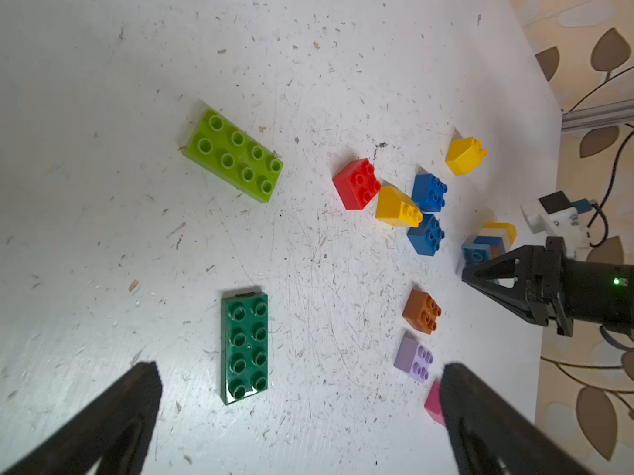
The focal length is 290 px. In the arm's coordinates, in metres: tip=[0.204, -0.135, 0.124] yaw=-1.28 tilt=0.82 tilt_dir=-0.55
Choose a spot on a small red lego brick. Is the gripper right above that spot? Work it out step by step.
Small red lego brick: at (355, 181)
Going straight down, the gripper lands at: (188, 306)
Error right in the image ≈ 0.128 m
Error up in the image ≈ 0.082 m
Image right, in the arm's axes = (cos(yaw), sin(yaw)) = (cos(-1.28), sin(-1.28)) = (0.287, -0.958)
Image up, in the arm's axes = (-sin(yaw), cos(yaw)) = (0.958, 0.287)
Move = error right × image right + error up × image up = 0.128 × (0.287, -0.958) + 0.082 × (0.958, 0.287) = (0.115, -0.099) m
New position = tip + move = (0.204, -0.135) + (0.115, -0.099) = (0.319, -0.234) m
Length of the move = √(0.115² + (-0.099)²) = 0.152 m
Lined up (within 0.02 m)? 0.152 ≥ 0.02, so no
